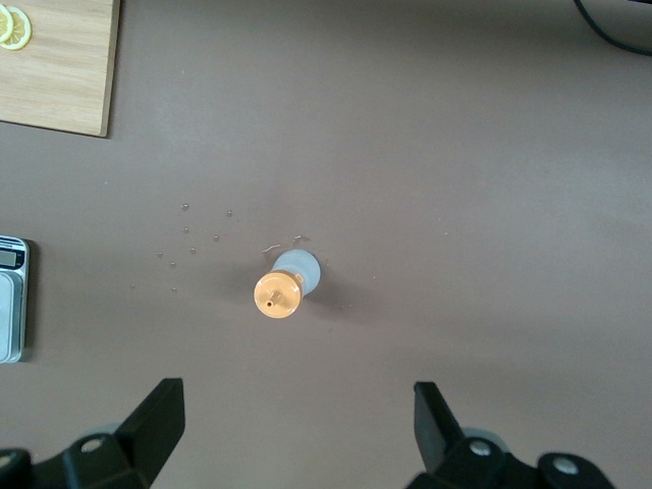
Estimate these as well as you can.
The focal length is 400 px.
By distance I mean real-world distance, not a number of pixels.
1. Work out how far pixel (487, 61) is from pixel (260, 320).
about 506 mm
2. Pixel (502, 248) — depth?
about 581 mm
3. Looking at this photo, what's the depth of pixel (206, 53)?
about 579 mm
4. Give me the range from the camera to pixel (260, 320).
about 615 mm
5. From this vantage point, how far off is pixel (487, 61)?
about 555 mm
